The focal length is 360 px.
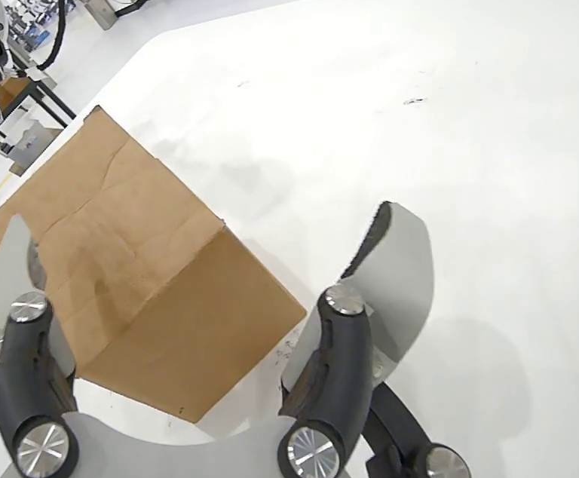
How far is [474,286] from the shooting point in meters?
0.168

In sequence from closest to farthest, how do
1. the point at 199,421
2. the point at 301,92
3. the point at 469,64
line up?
the point at 199,421, the point at 469,64, the point at 301,92

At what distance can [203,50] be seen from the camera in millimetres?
441

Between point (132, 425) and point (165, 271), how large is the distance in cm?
11.9

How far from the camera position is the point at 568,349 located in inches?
5.71

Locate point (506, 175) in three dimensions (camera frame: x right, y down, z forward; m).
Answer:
(0.098, -0.029, 0.188)

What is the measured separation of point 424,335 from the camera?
0.166 meters

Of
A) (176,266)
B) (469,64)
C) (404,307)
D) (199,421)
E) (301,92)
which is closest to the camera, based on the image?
(404,307)

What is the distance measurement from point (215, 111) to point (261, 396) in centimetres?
26.4

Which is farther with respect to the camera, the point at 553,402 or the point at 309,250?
the point at 309,250

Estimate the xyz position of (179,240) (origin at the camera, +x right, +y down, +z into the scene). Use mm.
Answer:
(-43, 2, 133)

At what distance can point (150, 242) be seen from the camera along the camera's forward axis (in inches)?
5.28

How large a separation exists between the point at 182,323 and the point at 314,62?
0.842 feet

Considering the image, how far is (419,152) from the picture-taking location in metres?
0.216

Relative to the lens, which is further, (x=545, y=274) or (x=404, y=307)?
(x=545, y=274)

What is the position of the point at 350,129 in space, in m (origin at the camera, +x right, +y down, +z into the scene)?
(0.037, -0.070, 0.248)

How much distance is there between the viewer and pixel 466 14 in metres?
0.260

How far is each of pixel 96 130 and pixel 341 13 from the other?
279 millimetres

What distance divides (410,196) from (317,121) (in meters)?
0.099

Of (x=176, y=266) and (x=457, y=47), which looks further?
(x=457, y=47)

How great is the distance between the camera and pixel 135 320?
0.126 m

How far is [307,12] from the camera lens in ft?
1.196

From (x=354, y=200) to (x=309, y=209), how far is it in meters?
0.027
